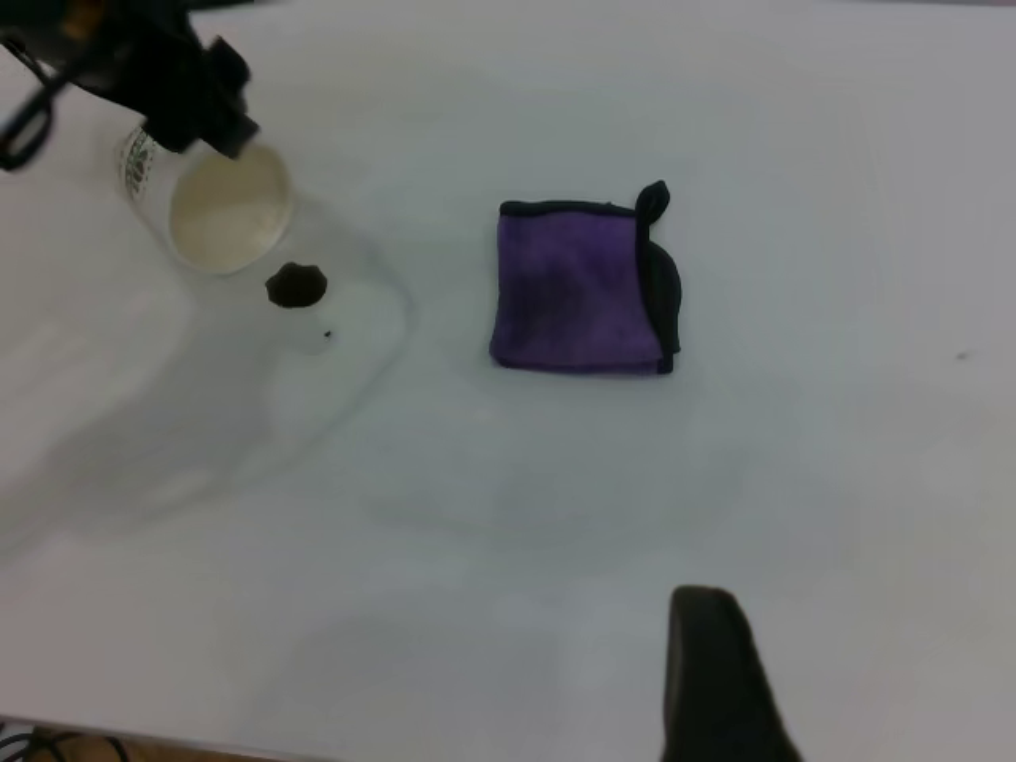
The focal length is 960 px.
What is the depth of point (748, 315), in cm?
57.1
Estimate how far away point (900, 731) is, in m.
0.448
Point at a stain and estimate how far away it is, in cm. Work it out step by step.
Position in the image: (297, 286)
Edge pixels: (267, 282), (325, 290)
Apparent size = sqrt((325 - 267)^2 + (290 - 282)^2) = 59 px
True size ≈ 3.8 cm
Distance = focal length * true size / apparent size = 960 * 3.8 / 59 = 61.8 cm
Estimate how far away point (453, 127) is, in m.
0.667
